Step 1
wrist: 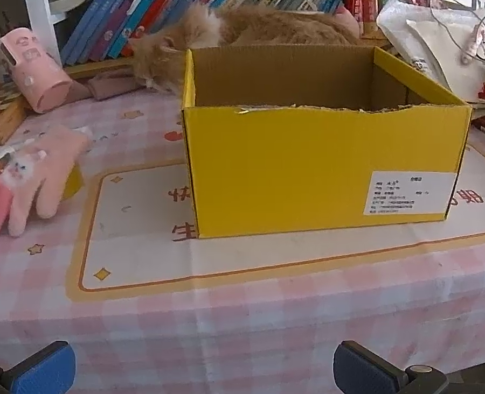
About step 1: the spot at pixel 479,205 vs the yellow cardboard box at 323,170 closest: The yellow cardboard box at 323,170
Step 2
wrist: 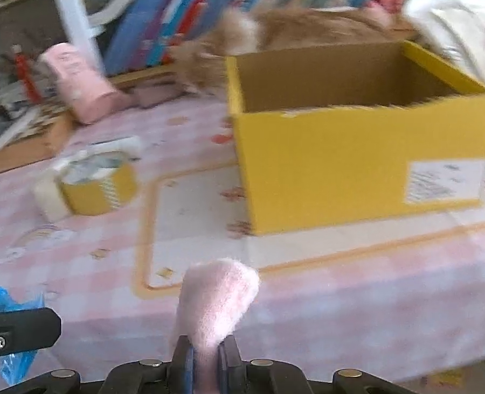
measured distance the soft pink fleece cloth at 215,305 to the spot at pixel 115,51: 0.839 m
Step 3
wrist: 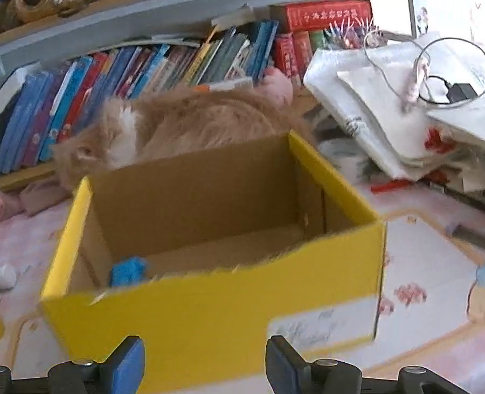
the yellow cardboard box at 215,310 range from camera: 0.259 m
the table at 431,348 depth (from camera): 0.294 m
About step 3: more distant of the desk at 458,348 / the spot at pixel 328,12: The spot at pixel 328,12
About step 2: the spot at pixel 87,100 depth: 0.671 m
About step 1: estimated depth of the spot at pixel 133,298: 0.285 m
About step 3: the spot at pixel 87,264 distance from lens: 0.347 m
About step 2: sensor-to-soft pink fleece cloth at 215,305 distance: 0.128 m
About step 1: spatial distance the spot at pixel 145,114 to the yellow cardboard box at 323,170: 0.383 m
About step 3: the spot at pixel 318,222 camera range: 0.406 m
